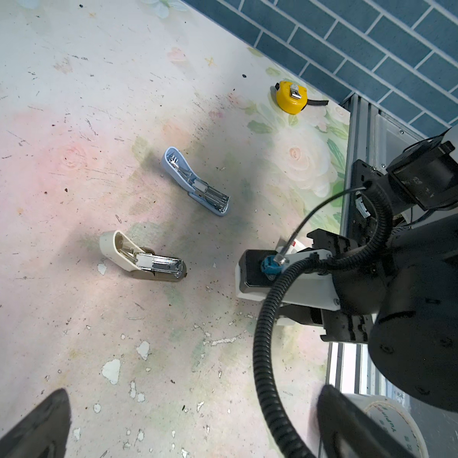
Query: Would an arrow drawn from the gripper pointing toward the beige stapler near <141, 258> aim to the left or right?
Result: left
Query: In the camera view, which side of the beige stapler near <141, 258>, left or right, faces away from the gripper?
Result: left
